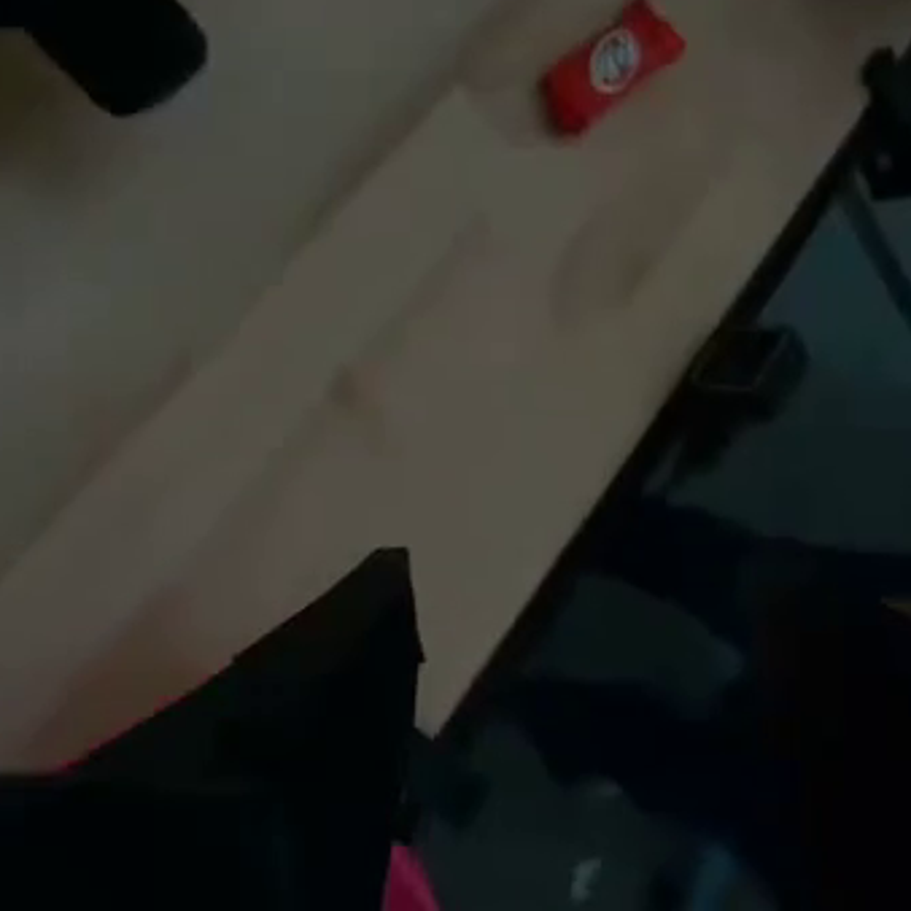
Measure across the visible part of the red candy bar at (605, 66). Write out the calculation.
True size ≈ 3.1 cm
Edges: (587, 43), (627, 93)
Size in the image = sqrt((627 - 587)^2 + (93 - 43)^2) = 64 px
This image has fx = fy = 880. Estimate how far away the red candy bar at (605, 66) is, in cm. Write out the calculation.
Distance = focal length * true size / size in the image = 880 * 3.1 / 64 = 42.6 cm
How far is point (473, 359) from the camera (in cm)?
41.0
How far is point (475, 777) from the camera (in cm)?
42.7
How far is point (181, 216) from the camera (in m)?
0.34
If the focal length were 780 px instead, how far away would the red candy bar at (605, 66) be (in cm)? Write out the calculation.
Distance = focal length * true size / size in the image = 780 * 3.1 / 64 = 37.8 cm
